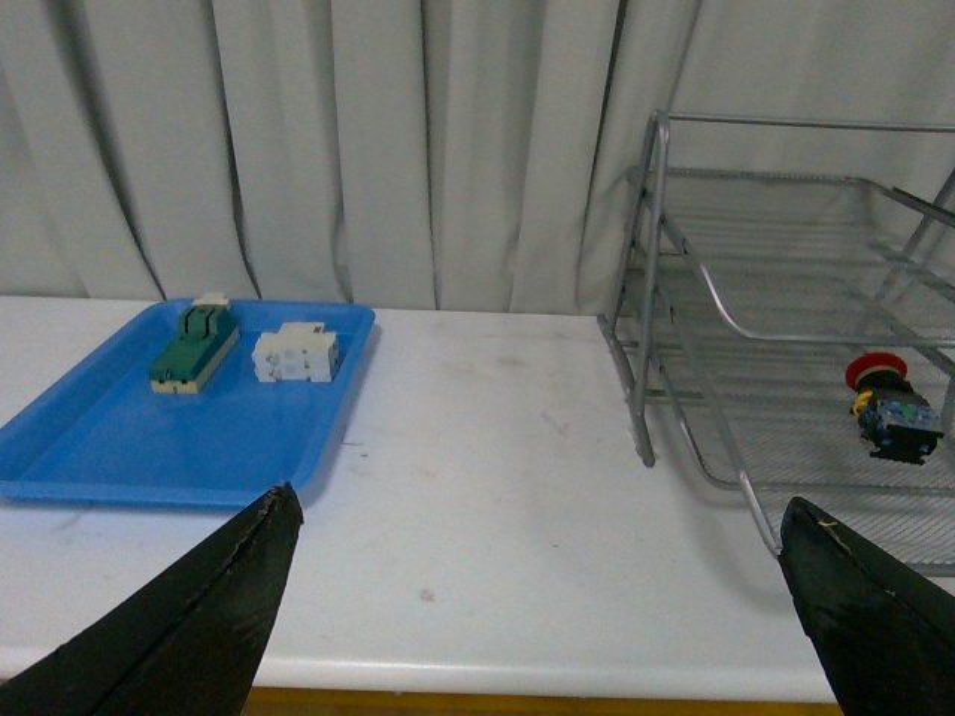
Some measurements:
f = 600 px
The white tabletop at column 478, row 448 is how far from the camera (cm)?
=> 52.0cm
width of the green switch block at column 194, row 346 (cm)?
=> 5.6cm
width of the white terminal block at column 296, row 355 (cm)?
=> 8.5cm
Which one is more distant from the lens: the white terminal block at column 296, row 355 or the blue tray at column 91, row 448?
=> the white terminal block
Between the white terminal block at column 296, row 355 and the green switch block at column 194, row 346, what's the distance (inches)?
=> 4.3in
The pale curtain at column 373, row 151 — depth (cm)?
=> 62.1cm
